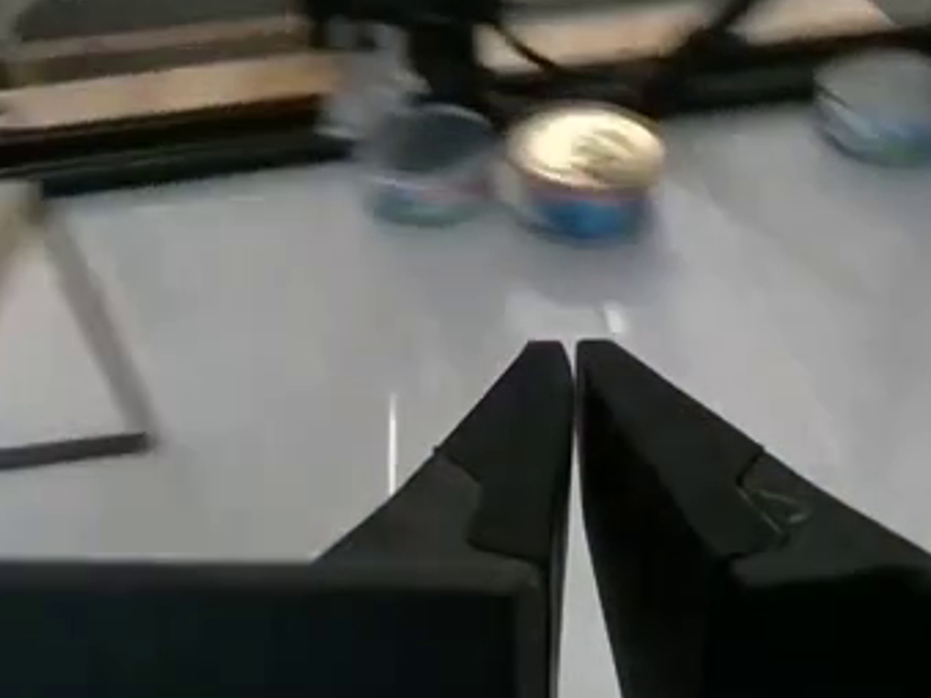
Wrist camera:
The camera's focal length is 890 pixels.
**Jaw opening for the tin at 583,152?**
8.6 centimeters.

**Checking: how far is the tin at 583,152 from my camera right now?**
50.7 centimeters.

